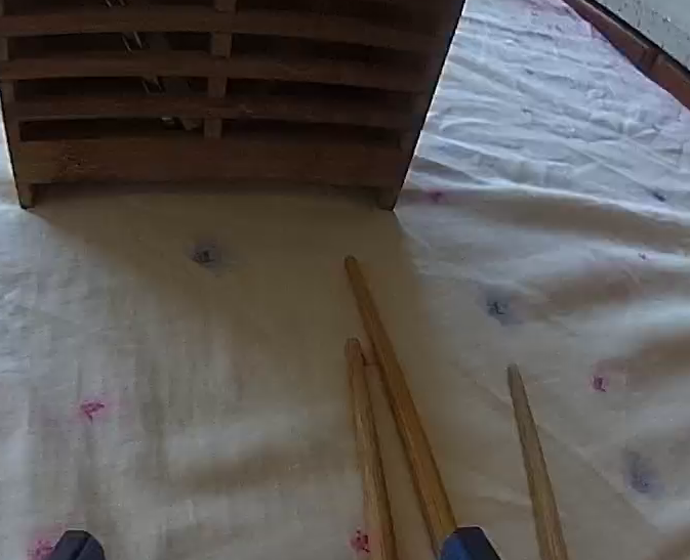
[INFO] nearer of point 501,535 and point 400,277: Point 501,535.
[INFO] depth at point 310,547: 14 cm.
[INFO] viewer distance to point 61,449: 14 cm.
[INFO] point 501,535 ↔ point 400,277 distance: 9 cm.
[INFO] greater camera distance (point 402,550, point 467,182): Point 467,182.
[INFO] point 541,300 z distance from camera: 23 cm.
